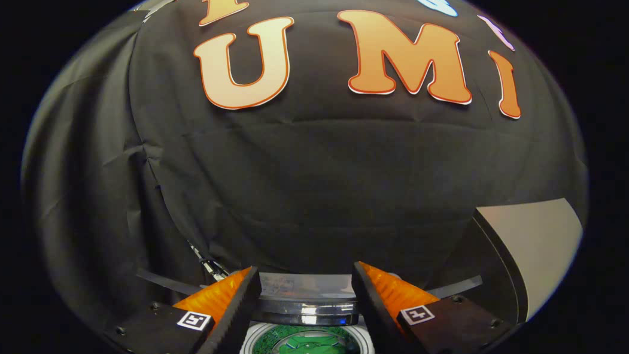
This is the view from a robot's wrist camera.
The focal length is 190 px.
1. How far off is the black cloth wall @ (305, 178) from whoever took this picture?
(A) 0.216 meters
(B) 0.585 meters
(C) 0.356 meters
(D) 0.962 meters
B
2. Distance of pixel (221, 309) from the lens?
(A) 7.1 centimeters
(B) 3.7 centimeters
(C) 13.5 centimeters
A
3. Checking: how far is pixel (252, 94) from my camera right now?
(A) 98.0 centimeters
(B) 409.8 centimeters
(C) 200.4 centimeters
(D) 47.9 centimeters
D
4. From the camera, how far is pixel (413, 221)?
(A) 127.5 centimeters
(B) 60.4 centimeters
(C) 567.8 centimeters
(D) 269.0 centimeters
B
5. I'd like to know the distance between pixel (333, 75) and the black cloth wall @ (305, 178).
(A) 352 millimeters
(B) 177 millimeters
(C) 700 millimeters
A
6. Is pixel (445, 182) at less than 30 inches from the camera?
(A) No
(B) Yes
B
